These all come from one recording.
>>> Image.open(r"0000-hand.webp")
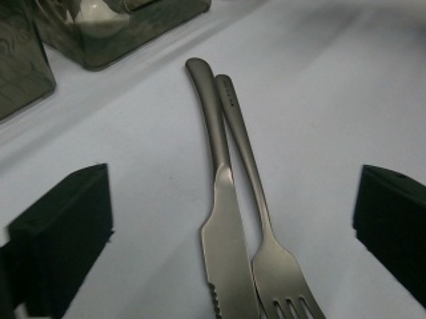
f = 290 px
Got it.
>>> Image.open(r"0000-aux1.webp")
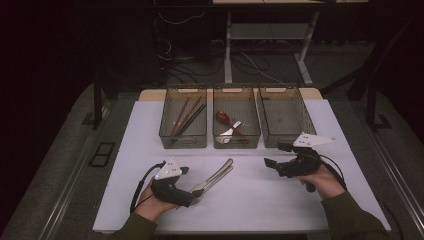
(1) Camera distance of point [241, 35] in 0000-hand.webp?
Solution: 0.260 meters
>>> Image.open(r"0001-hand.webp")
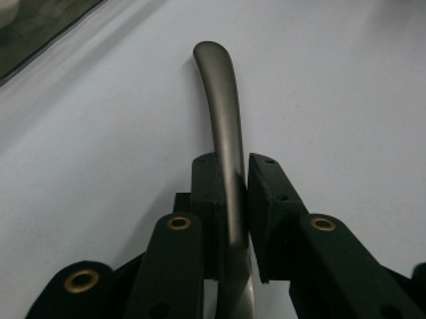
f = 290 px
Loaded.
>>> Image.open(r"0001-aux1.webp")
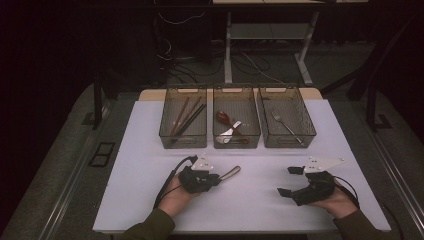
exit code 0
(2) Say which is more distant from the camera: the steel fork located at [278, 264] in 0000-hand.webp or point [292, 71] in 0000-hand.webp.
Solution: point [292, 71] in 0000-hand.webp
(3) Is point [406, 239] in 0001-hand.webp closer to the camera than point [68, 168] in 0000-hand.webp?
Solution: yes
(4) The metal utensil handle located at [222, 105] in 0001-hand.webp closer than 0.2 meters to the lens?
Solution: yes
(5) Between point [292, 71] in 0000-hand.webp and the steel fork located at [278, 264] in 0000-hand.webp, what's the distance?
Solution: 0.161 meters
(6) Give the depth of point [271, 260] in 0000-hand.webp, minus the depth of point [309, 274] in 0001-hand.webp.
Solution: 0.071 meters
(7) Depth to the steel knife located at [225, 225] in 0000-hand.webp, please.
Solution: 0.142 meters
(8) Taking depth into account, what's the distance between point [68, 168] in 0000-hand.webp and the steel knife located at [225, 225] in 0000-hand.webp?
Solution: 0.089 meters
